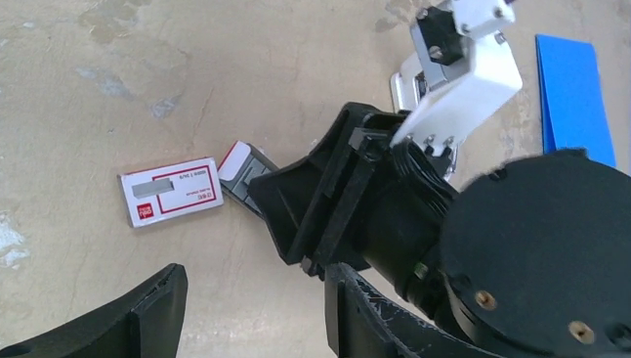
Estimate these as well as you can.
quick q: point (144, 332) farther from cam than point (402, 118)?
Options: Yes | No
No
